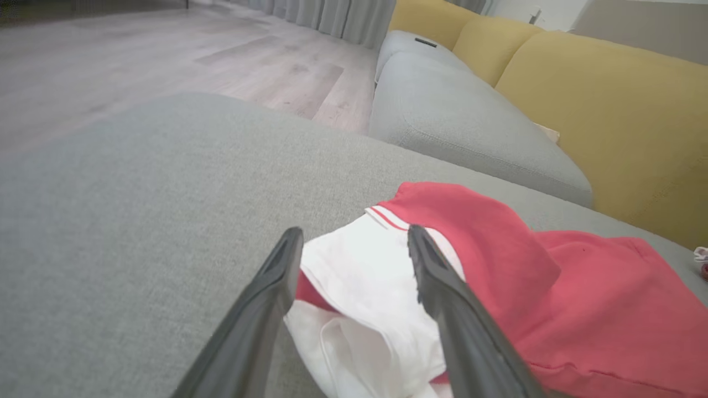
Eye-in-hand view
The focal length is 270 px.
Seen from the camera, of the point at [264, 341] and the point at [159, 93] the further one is the point at [159, 93].
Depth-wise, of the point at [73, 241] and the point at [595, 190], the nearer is the point at [73, 241].
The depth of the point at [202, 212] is 20.5 centimetres.
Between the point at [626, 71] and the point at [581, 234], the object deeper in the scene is the point at [626, 71].
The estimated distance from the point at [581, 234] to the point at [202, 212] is 34.8 centimetres.
